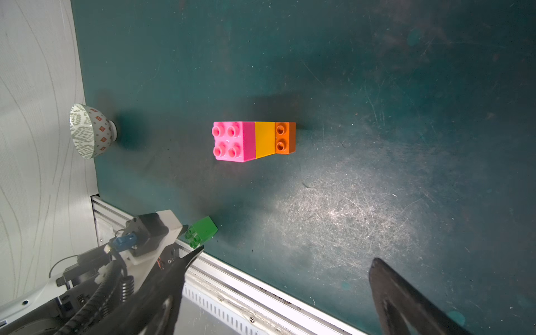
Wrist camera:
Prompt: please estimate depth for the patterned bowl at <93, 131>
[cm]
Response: 40.9 cm

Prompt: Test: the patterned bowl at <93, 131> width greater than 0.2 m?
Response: no

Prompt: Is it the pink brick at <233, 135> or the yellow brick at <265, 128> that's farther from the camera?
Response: the yellow brick

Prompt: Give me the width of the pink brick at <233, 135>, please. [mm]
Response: 36 mm

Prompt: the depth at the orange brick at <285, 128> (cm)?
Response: 20.3 cm

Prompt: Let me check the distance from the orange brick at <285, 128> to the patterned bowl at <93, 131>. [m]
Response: 0.454 m

